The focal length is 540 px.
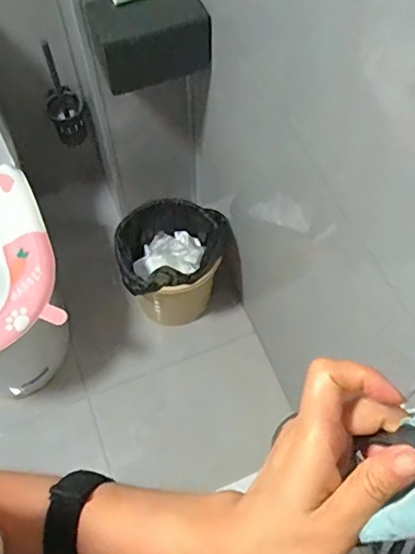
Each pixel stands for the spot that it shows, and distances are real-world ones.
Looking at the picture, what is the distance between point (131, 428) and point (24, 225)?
1.903 ft

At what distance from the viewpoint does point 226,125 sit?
1344mm

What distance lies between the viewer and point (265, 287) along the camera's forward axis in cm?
144.6

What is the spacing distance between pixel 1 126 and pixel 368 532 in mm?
1334

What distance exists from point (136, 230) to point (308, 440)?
1211mm

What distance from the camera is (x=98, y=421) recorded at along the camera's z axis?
142.6 centimetres

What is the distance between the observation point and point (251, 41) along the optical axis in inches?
46.37

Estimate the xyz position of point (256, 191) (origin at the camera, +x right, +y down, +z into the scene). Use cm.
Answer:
(13.3, -23.4, 148.2)

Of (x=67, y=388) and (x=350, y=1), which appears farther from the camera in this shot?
(x=67, y=388)

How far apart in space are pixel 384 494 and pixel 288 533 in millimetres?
49

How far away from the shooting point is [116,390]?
146.2 centimetres

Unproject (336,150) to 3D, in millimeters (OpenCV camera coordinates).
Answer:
(335, -329, 1402)

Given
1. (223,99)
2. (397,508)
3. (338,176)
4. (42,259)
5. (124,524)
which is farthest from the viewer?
(338,176)

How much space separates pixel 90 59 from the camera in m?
1.195

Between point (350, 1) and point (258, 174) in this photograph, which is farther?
point (258, 174)

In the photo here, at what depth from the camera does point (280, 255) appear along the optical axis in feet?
4.555

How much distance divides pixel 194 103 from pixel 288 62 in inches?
9.20

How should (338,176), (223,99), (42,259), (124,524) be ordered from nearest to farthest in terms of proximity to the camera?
1. (124,524)
2. (42,259)
3. (223,99)
4. (338,176)

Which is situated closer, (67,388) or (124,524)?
(124,524)

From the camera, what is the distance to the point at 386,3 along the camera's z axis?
1193 millimetres

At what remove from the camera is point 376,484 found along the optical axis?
0.254 meters

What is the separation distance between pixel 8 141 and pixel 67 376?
644mm

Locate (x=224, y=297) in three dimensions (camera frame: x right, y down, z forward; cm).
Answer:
(4.6, 5.6, 149.5)
